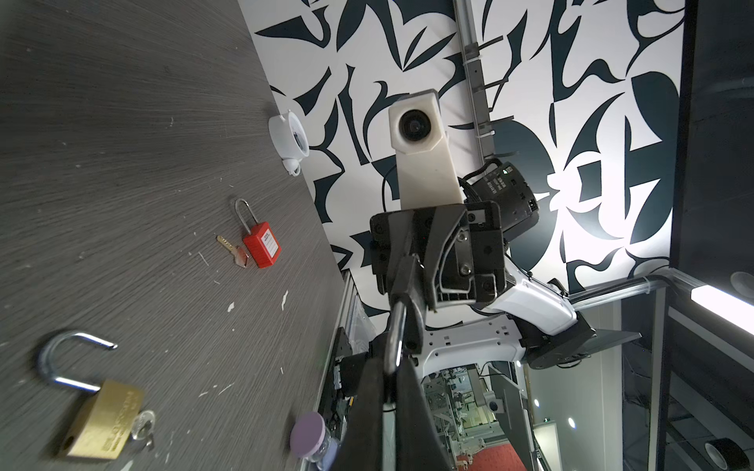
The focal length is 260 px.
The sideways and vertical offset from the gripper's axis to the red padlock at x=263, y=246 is 156mm left and 88mm down.
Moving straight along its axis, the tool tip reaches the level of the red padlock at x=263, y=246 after 235mm.
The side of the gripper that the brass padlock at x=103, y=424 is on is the left.
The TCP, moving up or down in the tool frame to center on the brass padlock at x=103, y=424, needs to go 76mm down.
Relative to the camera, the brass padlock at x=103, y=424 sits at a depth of 152mm.
